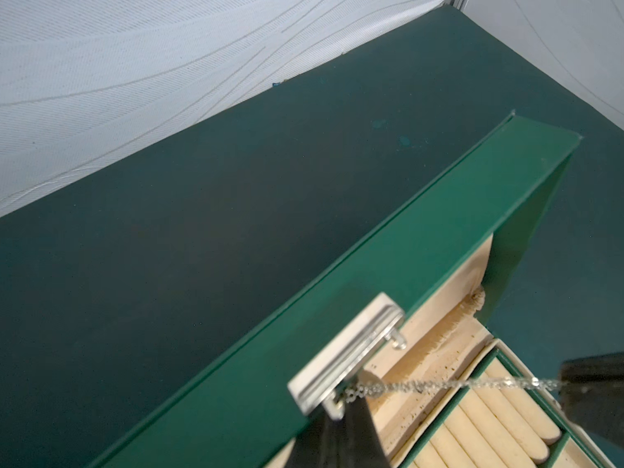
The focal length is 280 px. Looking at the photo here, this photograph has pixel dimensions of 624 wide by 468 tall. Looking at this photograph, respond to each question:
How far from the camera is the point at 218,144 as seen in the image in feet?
1.19

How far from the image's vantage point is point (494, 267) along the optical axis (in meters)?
0.16

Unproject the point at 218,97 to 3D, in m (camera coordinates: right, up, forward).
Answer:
(-0.120, 0.167, 0.372)

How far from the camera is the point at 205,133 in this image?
1.219 ft

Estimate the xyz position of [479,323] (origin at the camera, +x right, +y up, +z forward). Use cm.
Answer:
(13.8, -6.9, 21.7)

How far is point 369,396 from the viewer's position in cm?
17.3

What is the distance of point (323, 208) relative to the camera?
1.068 feet

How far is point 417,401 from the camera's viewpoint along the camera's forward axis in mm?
198

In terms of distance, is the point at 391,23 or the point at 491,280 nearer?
the point at 491,280

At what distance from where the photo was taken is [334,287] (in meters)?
0.09

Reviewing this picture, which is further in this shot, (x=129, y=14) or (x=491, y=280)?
(x=129, y=14)

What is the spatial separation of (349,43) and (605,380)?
1.597 ft

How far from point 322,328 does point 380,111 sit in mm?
371

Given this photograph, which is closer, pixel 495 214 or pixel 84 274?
pixel 495 214

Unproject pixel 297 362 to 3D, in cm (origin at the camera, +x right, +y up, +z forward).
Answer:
(-0.3, -3.2, 7.5)

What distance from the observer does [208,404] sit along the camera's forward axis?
75 mm

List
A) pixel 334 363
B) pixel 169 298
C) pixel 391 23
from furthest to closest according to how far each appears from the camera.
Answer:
pixel 391 23, pixel 169 298, pixel 334 363

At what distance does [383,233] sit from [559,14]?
23.36 inches

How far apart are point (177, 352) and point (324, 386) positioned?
248mm

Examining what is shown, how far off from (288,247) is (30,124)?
0.26 meters

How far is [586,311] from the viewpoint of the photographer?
0.27 metres

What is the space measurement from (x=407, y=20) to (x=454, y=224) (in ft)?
1.77

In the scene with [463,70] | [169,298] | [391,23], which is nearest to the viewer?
[169,298]
